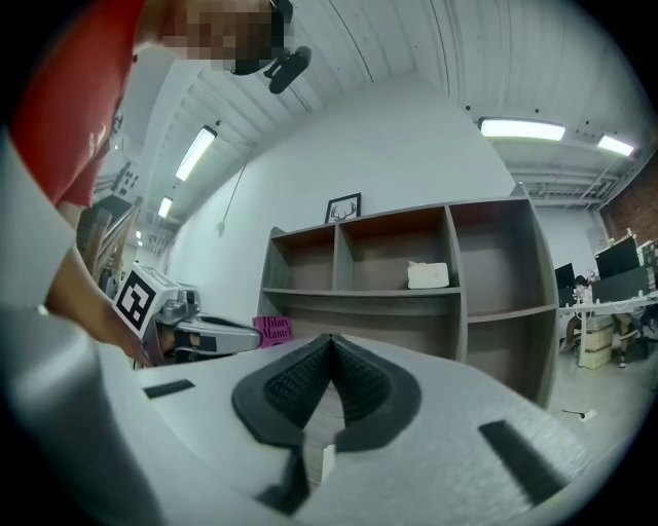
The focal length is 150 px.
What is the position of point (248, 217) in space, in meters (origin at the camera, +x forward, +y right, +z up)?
(1.065, -0.628, 0.312)

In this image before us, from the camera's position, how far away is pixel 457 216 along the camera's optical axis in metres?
0.356

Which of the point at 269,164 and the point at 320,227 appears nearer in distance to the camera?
the point at 320,227

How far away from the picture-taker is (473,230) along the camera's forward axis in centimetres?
38.0

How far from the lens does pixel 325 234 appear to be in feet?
1.781

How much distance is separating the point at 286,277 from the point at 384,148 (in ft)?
2.523

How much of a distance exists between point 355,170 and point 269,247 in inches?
20.94

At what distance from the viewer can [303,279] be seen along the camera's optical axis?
24.99 inches

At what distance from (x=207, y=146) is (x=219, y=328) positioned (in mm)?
2164

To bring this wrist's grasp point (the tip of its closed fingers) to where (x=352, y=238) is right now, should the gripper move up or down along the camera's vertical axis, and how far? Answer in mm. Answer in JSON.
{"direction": "up", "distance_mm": 125}

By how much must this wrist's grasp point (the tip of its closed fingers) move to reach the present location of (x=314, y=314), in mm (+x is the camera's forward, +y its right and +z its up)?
(465, -61, -161)

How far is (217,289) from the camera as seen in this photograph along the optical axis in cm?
104.2

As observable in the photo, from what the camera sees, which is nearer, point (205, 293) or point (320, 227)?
point (320, 227)

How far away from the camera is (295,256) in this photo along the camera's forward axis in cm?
68.9

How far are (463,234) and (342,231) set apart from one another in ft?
1.260

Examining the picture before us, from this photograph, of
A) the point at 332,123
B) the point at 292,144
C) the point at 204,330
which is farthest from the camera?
the point at 292,144

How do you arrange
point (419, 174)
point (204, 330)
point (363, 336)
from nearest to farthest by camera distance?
point (204, 330) < point (363, 336) < point (419, 174)

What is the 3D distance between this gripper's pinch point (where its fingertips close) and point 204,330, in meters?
0.137

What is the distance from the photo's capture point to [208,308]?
3.482ft

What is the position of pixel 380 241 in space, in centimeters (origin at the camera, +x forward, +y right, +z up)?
(52.5, 17.1, 5.9)

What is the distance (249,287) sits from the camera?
0.832m

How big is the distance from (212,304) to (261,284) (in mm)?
883

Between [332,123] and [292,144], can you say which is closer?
[332,123]

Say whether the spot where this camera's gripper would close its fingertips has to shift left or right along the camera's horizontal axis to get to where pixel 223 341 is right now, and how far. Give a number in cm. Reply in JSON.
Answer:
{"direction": "left", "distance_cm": 11.2}

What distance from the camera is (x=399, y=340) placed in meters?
0.415

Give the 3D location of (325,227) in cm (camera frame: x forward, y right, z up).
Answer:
(49.1, -2.1, 10.0)

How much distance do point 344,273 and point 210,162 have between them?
288.1cm
